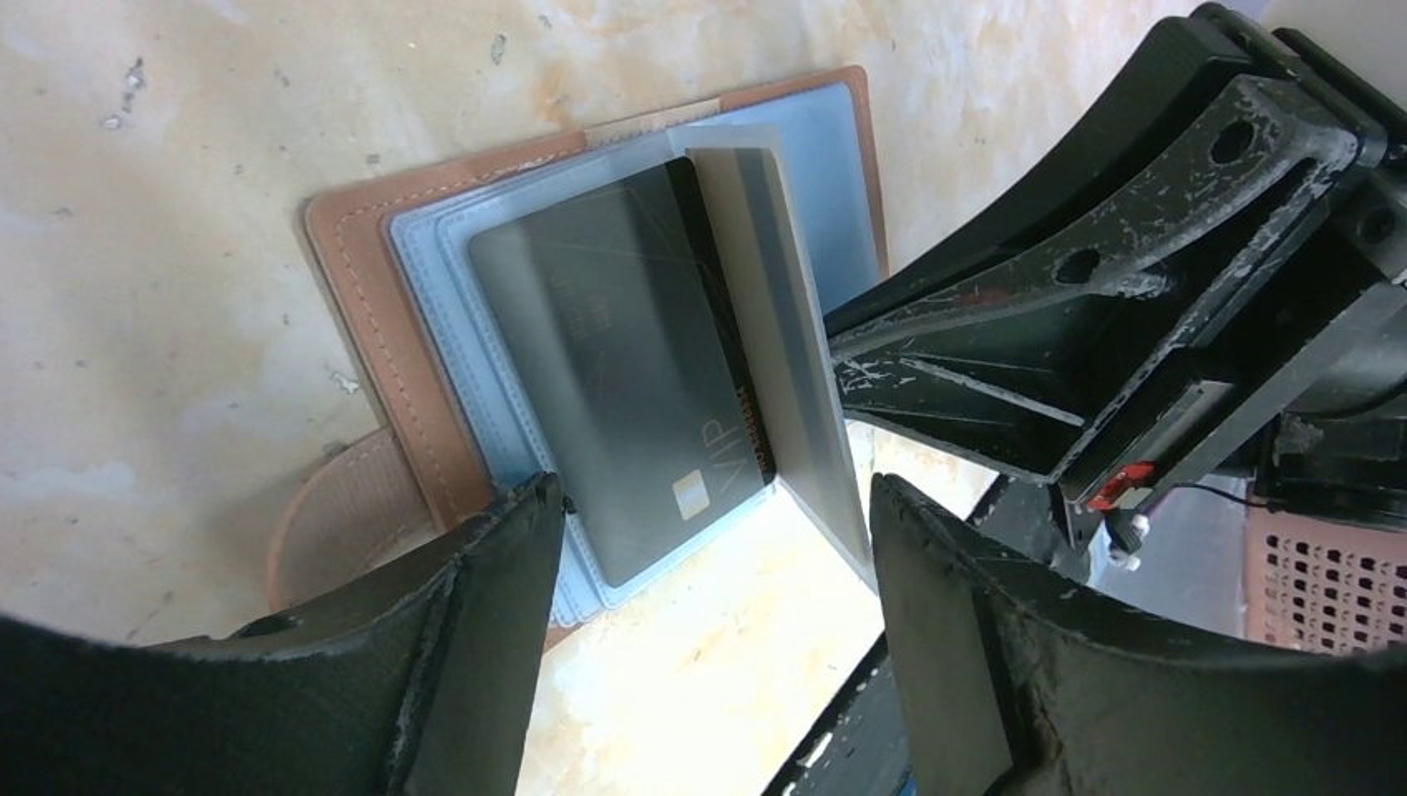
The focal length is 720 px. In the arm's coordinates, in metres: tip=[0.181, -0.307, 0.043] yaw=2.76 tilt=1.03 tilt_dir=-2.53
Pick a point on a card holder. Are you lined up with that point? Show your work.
Card holder: at (370, 282)
Where the gripper would land, going straight down: (641, 475)
Offset right in the picture ≈ -0.057 m
Offset up in the picture ≈ 0.041 m
Picture right, in the arm's axes = (cos(yaw), sin(yaw)) = (cos(2.76), sin(2.76)) = (-0.928, 0.372)
Picture up, in the arm's axes = (-sin(yaw), cos(yaw)) = (-0.372, -0.928)
Move = offset right · picture right + offset up · picture up = -0.057 · (-0.928, 0.372) + 0.041 · (-0.372, -0.928) = (0.038, -0.059) m
Target = tip + move = (0.181, -0.307) + (0.038, -0.059) = (0.219, -0.366) m
Length of the move = √(0.038² + (-0.059)²) = 0.070 m
Lined up (within 0.02 m)? 0.070 ≥ 0.02, so no
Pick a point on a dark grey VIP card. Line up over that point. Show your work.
Dark grey VIP card: at (631, 367)
Where the gripper would land, going straight down: (641, 475)
Offset right in the picture ≈ -0.004 m
Offset up in the picture ≈ 0.025 m
Picture right, in the arm's axes = (cos(yaw), sin(yaw)) = (cos(2.76), sin(2.76)) = (-0.928, 0.372)
Picture up, in the arm's axes = (-sin(yaw), cos(yaw)) = (-0.372, -0.928)
Move = offset right · picture right + offset up · picture up = -0.004 · (-0.928, 0.372) + 0.025 · (-0.372, -0.928) = (-0.006, -0.025) m
Target = tip + move = (0.181, -0.307) + (-0.006, -0.025) = (0.175, -0.332) m
Length of the move = √((-0.006)² + (-0.025)²) = 0.026 m
Lined up to begin with (within 0.02 m)? 0.026 ≥ 0.02, so no
